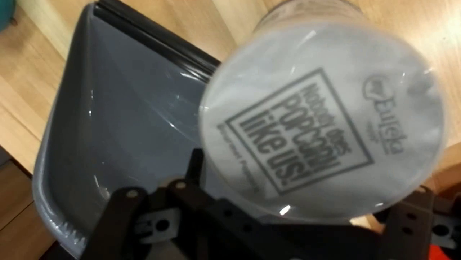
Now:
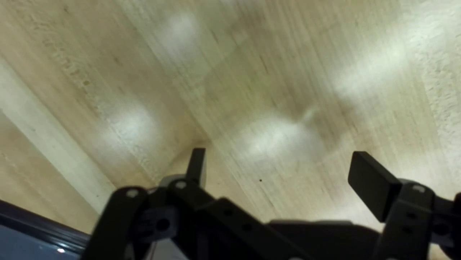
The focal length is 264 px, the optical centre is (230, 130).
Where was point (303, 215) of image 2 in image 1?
out of view
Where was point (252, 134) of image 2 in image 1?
out of view
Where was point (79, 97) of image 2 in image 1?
out of view
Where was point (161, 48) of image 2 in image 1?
out of view
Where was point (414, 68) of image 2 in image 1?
out of view
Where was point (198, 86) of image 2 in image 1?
out of view
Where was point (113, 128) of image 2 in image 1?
out of view
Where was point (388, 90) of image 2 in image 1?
out of view
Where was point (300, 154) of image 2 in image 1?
out of view
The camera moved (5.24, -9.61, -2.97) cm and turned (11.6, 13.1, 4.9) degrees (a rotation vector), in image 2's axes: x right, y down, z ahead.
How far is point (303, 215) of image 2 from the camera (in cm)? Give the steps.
Match in image 1: out of view, so can't triangulate
Estimated depth ~ 19.9 cm
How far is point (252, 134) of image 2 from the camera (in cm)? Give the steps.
Match in image 1: out of view, so can't triangulate
Estimated depth ~ 17.3 cm
